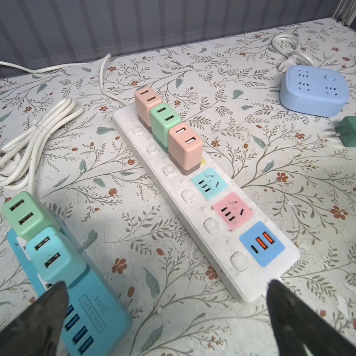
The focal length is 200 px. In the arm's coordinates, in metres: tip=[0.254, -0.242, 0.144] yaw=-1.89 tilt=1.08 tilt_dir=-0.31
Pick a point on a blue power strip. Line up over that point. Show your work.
Blue power strip: pixel (91, 310)
Where the gripper would land: (168, 313)
Error right in the picture ~ -0.069 m
Error up in the picture ~ 0.001 m
Picture right, in the arm's axes = (cos(yaw), sin(yaw)) = (cos(-1.89), sin(-1.89)) = (-0.314, -0.949)
Picture up, in the arm's axes = (-sin(yaw), cos(yaw)) = (0.949, -0.314)
Move = error right * picture right + error up * picture up = -0.069 * (-0.314, -0.949) + 0.001 * (0.949, -0.314) = (0.023, 0.065) m
New position = tip + move = (0.254, -0.242) + (0.023, 0.065) = (0.277, -0.177) m
Length of the move = sqrt(0.023**2 + 0.065**2) = 0.069 m
Already lined up (within 0.02 m)? 0.069 >= 0.02, so no
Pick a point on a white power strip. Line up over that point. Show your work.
White power strip: pixel (201, 209)
Where the gripper would land: (168, 313)
Error right in the picture ~ 0.039 m
Error up in the picture ~ 0.093 m
Picture right, in the arm's axes = (cos(yaw), sin(yaw)) = (cos(-1.89), sin(-1.89)) = (-0.314, -0.949)
Picture up, in the arm's axes = (-sin(yaw), cos(yaw)) = (0.949, -0.314)
Move = error right * picture right + error up * picture up = 0.039 * (-0.314, -0.949) + 0.093 * (0.949, -0.314) = (0.076, -0.066) m
New position = tip + move = (0.254, -0.242) + (0.076, -0.066) = (0.330, -0.308) m
Length of the move = sqrt(0.076**2 + (-0.066)**2) = 0.101 m
Already lined up (within 0.02 m)? 0.101 >= 0.02, so no
